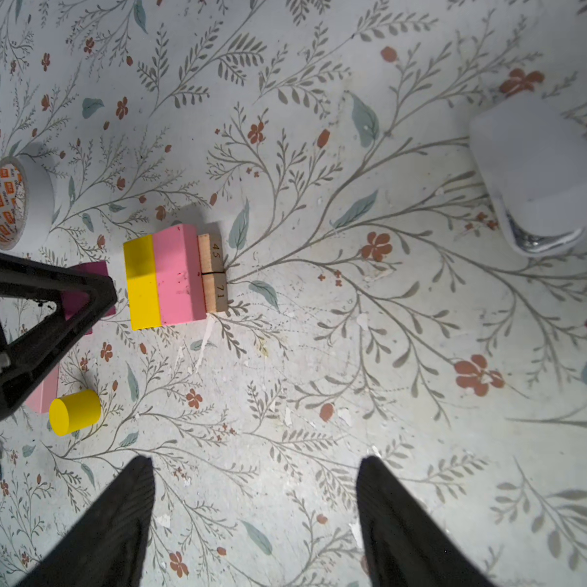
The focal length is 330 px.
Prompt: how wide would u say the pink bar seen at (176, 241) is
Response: 3.1 cm

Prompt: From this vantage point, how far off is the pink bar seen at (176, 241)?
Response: 21.5 cm

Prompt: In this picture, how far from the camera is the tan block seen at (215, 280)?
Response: 22.0 cm

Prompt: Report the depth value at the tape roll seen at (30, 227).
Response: 32.6 cm

